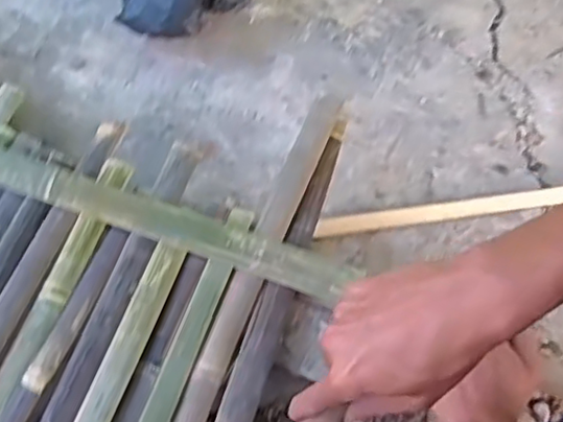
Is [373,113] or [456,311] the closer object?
[456,311]

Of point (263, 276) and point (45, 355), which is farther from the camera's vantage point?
point (263, 276)

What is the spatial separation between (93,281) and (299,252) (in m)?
0.199

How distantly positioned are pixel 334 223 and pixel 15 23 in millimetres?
508

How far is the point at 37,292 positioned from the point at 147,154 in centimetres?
22.2

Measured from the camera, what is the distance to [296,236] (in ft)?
2.149

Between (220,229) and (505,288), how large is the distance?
0.309 metres

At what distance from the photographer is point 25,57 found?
835 mm

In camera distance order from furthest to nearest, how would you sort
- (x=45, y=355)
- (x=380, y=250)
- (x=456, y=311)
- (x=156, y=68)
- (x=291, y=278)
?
(x=156, y=68)
(x=380, y=250)
(x=291, y=278)
(x=45, y=355)
(x=456, y=311)

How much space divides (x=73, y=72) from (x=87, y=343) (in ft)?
1.322

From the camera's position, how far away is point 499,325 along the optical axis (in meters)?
0.397

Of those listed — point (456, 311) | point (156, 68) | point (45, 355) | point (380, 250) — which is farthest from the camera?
point (156, 68)

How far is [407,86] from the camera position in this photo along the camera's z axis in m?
0.896

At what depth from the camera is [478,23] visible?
3.189 ft

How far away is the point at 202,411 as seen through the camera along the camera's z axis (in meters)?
0.567

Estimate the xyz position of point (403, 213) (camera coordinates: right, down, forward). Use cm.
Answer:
(13.8, 0.4, 78.3)

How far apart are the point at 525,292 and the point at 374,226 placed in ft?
1.251

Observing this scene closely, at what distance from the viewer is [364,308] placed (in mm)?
433

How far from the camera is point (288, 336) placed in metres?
0.641

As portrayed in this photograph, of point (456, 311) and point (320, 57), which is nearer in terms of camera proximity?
point (456, 311)

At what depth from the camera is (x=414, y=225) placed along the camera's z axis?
78.4 cm

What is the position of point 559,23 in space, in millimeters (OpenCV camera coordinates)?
(384, -261, 994)

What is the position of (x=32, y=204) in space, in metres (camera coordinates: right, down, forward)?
(-0.249, -0.007, 0.639)
